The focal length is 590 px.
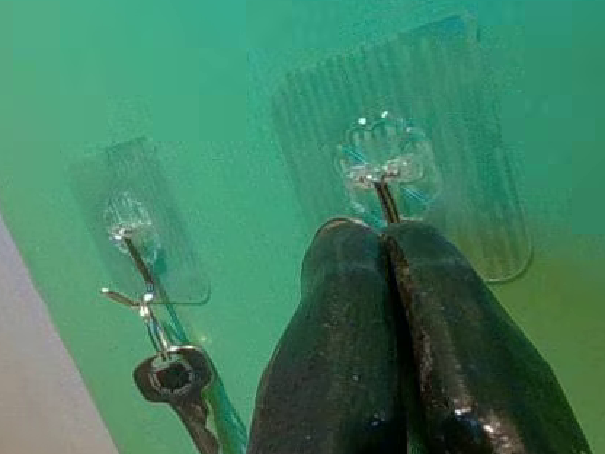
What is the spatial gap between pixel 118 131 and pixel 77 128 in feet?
0.072

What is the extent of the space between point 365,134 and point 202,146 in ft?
0.171

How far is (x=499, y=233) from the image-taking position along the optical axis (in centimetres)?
11.4

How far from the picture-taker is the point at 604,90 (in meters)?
0.093

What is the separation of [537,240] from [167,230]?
0.114 metres

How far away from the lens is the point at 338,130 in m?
0.128

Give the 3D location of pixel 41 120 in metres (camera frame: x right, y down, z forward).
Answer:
(-0.089, -0.037, 0.205)

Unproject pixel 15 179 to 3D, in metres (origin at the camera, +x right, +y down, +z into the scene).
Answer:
(-0.112, -0.019, 0.237)

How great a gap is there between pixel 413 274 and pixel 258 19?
0.076 meters

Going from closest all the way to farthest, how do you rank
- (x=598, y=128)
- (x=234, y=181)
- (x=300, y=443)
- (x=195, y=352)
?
1. (x=300, y=443)
2. (x=598, y=128)
3. (x=234, y=181)
4. (x=195, y=352)

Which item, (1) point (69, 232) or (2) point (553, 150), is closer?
(2) point (553, 150)

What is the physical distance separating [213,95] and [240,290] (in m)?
0.058

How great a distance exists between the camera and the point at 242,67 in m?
0.138

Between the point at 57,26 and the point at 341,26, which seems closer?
the point at 341,26

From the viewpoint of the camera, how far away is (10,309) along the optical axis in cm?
30.2

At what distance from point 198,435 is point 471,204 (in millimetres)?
140

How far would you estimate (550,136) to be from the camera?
101 millimetres

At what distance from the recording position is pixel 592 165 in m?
0.099

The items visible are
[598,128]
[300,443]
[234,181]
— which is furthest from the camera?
[234,181]

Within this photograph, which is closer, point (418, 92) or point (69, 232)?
point (418, 92)

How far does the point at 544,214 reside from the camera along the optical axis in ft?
0.351

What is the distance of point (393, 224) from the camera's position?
0.362 ft

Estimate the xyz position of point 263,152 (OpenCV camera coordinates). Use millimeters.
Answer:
(-9, -18, 144)
